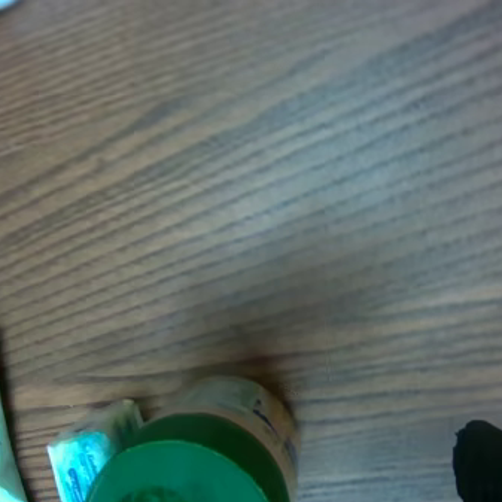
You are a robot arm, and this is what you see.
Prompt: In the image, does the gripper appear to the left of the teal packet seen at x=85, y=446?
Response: no

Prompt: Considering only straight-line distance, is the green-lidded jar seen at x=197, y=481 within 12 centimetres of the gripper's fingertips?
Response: yes

